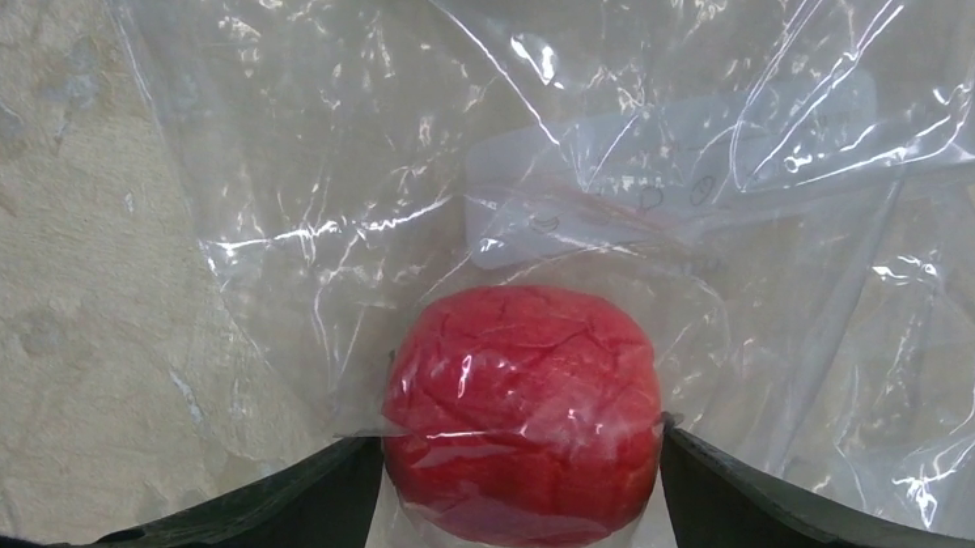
- gap between jaw tips and the red crackled fake fruit at (525, 408)? Round it.
- About 3 cm.
